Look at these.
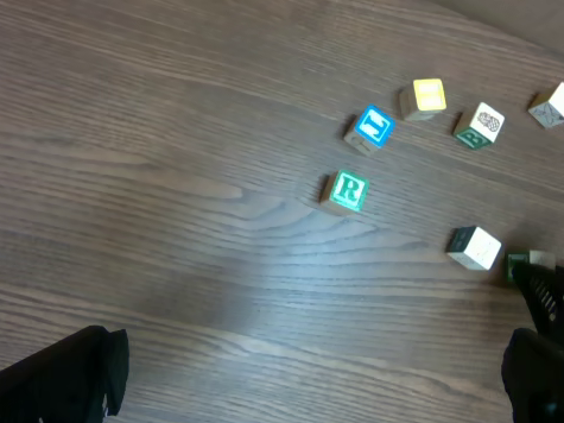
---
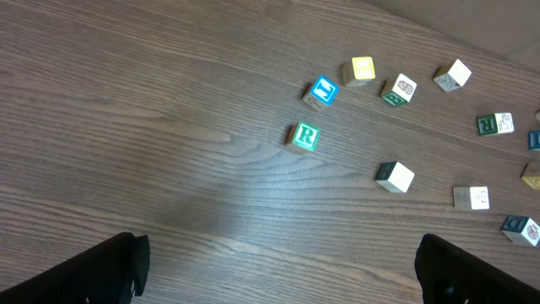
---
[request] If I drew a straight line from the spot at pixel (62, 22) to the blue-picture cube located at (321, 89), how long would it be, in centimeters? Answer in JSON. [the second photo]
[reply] {"answer_cm": 32.0}
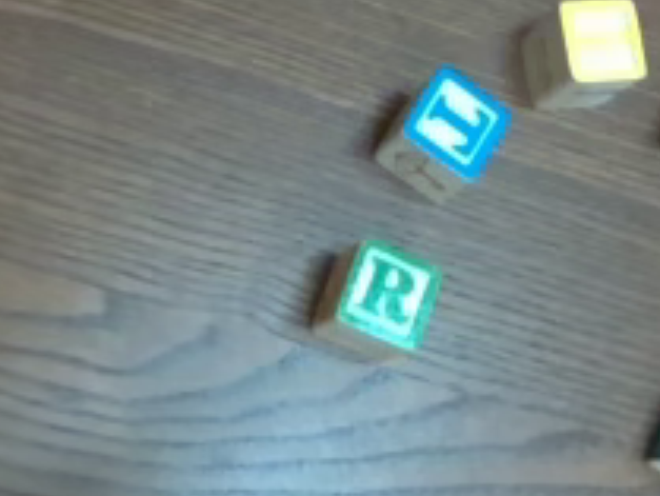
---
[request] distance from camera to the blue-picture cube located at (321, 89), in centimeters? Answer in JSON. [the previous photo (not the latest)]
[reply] {"answer_cm": 34.5}
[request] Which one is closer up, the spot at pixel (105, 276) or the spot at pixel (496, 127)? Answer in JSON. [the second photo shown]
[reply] {"answer": "spot at pixel (105, 276)"}
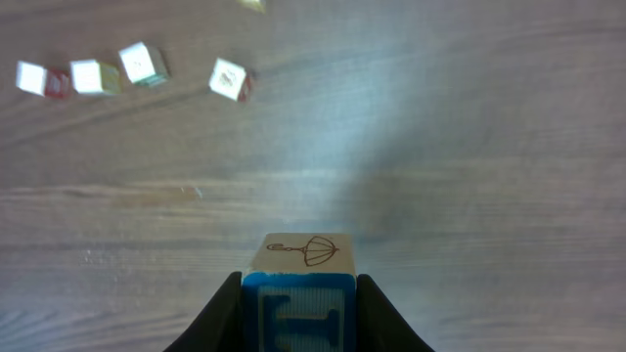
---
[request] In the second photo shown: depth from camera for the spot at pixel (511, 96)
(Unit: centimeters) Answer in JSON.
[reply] {"answer_cm": 45.3}
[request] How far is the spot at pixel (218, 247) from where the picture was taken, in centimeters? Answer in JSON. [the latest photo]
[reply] {"answer_cm": 36.8}
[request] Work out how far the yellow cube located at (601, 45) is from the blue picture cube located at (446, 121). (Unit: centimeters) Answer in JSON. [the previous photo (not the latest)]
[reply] {"answer_cm": 6.8}
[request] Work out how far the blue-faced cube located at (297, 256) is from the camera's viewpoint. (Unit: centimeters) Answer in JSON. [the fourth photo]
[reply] {"answer_cm": 9.0}
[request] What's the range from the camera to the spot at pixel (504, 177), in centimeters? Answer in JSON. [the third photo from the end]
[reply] {"answer_cm": 43.0}
